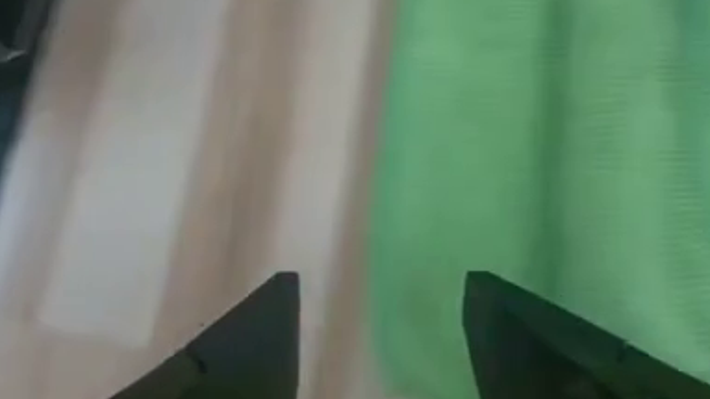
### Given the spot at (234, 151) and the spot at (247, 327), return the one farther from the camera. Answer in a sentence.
Of the two, the spot at (234, 151) and the spot at (247, 327), the farther is the spot at (234, 151).

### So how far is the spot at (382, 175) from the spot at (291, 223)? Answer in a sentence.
The distance from the spot at (382, 175) to the spot at (291, 223) is 2.7 centimetres.

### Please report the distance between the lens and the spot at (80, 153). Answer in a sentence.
The camera is separated from the spot at (80, 153) by 16.6 centimetres.

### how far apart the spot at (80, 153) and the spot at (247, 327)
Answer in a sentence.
A string stretched from the spot at (80, 153) to the spot at (247, 327) would measure 11.3 centimetres.

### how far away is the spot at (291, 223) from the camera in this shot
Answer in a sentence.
Seen from the camera, the spot at (291, 223) lies at a depth of 15.9 centimetres.

